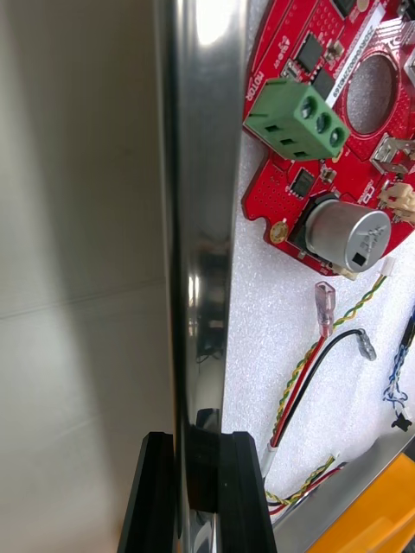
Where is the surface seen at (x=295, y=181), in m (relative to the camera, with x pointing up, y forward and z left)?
(0.036, 0.129, -0.036)

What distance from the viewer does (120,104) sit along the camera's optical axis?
3.45 inches

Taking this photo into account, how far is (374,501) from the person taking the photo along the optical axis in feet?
0.84

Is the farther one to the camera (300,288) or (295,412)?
(295,412)

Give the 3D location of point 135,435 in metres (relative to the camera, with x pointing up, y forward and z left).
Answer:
(-0.072, 0.154, 0.029)

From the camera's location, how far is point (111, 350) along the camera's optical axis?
12.4 cm

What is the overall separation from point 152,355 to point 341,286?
0.11m

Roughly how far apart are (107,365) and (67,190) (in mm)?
67

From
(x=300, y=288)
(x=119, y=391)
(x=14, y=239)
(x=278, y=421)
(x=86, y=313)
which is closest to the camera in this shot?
(x=14, y=239)

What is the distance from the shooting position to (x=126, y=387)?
0.450 feet

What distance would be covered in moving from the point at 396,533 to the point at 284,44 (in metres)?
0.30

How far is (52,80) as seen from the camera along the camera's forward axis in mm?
78

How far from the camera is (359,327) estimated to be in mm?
216

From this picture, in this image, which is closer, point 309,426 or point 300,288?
point 300,288

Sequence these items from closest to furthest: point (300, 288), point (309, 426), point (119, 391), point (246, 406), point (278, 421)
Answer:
point (119, 391) < point (300, 288) < point (246, 406) < point (278, 421) < point (309, 426)

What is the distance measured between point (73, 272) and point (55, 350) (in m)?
0.03

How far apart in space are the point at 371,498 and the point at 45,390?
0.27 metres

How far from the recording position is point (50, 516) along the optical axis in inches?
5.91

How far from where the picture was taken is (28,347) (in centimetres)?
10.6

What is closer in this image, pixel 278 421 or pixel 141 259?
pixel 141 259

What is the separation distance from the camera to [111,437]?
147 millimetres

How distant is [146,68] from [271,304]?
11.1cm

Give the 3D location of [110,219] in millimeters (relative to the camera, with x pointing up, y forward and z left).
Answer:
(17, 101, 27)
